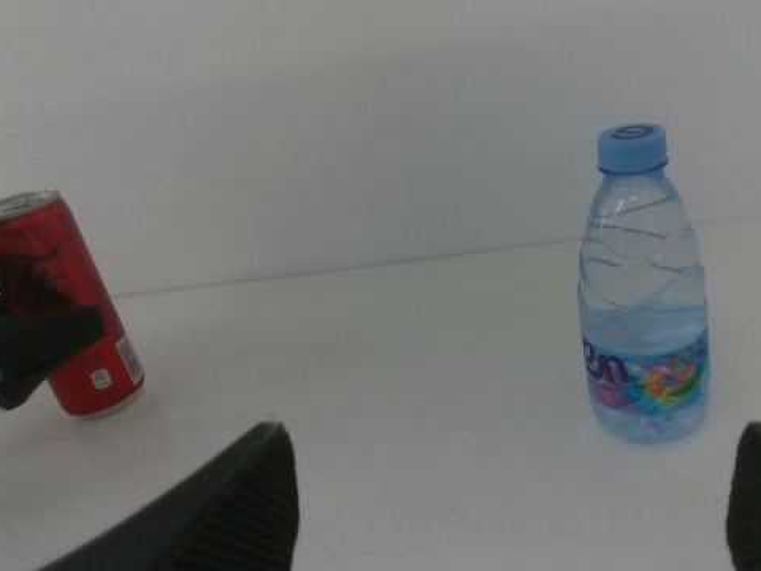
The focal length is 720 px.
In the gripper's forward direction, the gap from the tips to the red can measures 31 cm.
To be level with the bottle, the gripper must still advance 21 cm.
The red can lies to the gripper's left.
